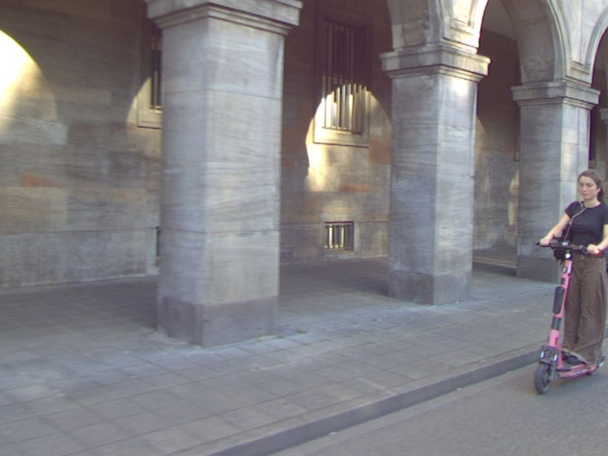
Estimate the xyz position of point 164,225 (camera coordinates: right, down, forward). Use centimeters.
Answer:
(-130, -3, 631)

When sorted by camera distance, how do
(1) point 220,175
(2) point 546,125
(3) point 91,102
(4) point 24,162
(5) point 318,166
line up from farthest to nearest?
(5) point 318,166
(2) point 546,125
(3) point 91,102
(4) point 24,162
(1) point 220,175

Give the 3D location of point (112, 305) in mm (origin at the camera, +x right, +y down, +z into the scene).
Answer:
(-2065, 799, 7316)

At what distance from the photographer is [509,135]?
16964 millimetres

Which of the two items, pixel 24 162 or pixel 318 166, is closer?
pixel 24 162

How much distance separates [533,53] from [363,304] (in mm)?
5608

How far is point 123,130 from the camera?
9122 mm

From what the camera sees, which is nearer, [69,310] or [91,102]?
[69,310]

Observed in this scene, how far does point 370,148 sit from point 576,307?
7.31 meters

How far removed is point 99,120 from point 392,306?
4.40 m

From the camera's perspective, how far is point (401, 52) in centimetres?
866

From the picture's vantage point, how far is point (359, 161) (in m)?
12.9

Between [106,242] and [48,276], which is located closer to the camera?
[48,276]

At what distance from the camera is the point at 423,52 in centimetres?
845

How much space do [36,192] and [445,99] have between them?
5176mm

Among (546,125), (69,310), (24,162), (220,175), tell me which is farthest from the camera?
(546,125)

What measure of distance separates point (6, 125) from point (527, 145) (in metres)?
8.04

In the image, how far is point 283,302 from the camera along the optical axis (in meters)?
8.08

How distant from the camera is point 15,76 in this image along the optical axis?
26.3 ft

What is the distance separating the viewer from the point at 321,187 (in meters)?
12.1

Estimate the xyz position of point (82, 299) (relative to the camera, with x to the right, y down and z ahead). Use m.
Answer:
(-2.47, 0.76, 7.55)

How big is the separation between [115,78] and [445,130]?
4369 millimetres

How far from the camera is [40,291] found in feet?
25.9
